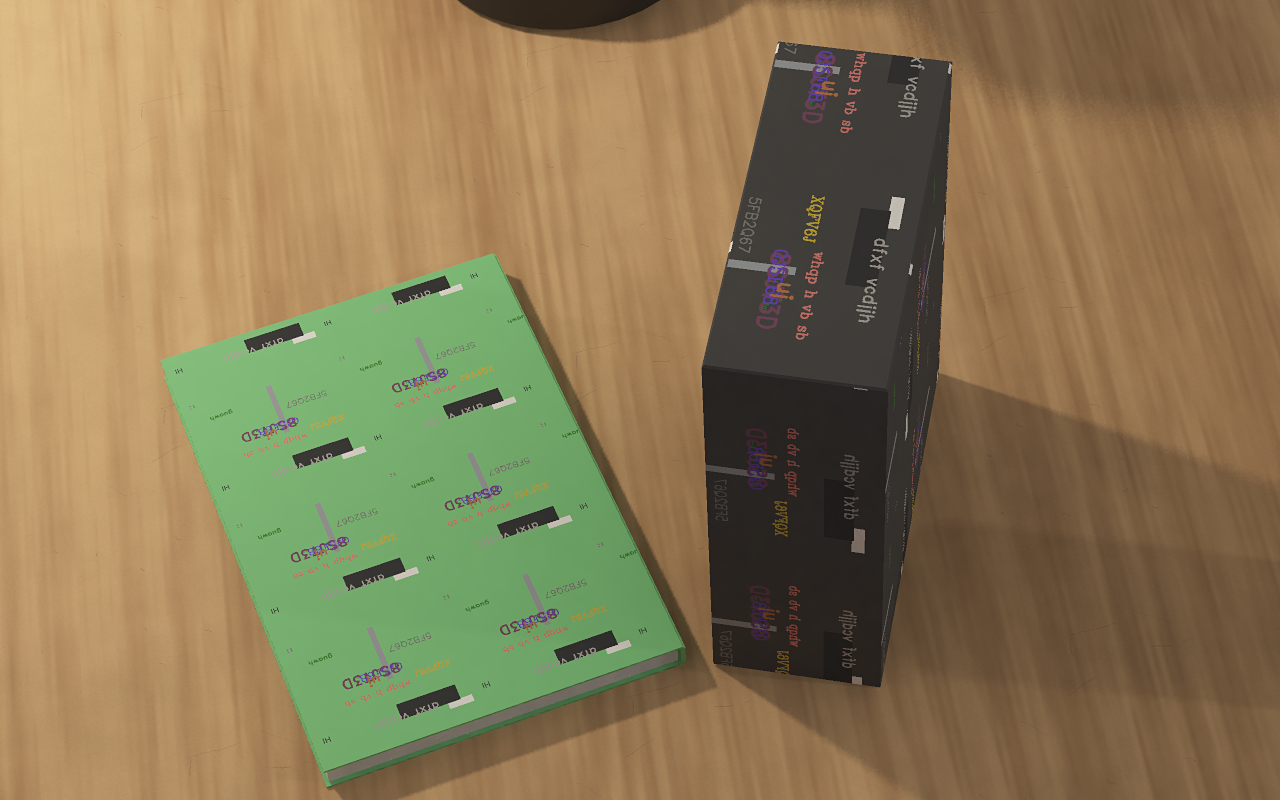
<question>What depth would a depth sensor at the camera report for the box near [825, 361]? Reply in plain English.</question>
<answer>The depth is 1.25 m.</answer>
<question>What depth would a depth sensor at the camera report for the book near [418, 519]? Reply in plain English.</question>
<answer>The depth is 1.43 m.</answer>
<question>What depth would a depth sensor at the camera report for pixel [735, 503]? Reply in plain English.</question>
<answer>The depth is 1.31 m.</answer>
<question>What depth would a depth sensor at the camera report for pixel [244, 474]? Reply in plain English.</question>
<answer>The depth is 1.45 m.</answer>
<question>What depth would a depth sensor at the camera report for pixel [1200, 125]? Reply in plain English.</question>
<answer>The depth is 1.56 m.</answer>
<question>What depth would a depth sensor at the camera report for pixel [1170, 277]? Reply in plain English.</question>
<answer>The depth is 1.51 m.</answer>
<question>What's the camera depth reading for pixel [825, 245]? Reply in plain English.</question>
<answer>The camera is 1.28 m from pixel [825, 245].</answer>
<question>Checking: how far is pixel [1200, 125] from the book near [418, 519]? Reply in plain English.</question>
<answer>Straight line: 0.39 m.</answer>
